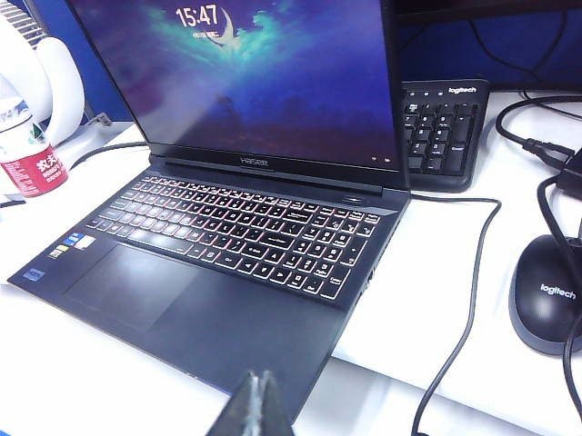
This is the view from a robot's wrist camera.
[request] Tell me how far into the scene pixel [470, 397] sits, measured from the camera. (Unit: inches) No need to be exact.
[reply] Approximately 11 inches.
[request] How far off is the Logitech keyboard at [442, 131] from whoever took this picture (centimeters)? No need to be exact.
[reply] The camera is 44 centimeters from the Logitech keyboard at [442, 131].
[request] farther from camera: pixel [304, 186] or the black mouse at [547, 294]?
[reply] Pixel [304, 186], it's more distant.
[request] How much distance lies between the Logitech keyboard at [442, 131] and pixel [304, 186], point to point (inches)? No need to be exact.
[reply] Roughly 6 inches in a straight line.
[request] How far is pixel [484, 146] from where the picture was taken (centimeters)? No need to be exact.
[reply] 47 centimeters or so.
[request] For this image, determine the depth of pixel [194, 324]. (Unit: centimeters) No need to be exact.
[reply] 34 centimeters from the camera.
